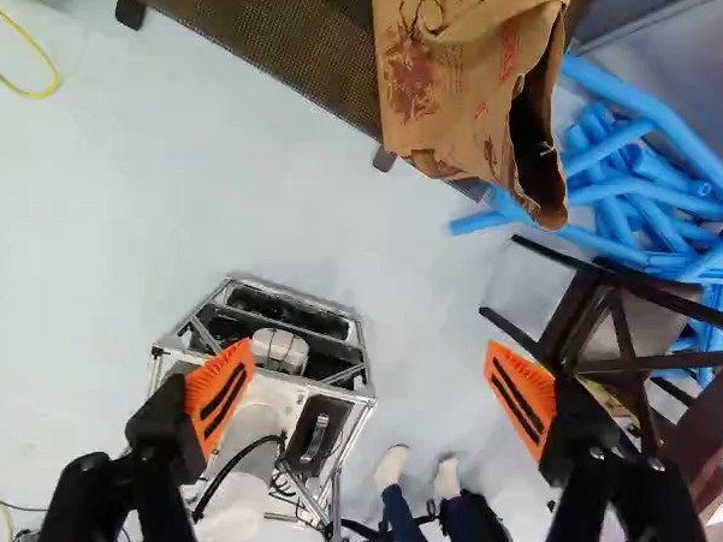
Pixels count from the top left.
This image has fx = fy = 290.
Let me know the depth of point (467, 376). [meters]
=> Roughly 1.462 m
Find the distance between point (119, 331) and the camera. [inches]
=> Roughly 47.8 in
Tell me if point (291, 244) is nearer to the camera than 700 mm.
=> No
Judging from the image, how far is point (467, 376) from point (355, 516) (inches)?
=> Roughly 46.1 in
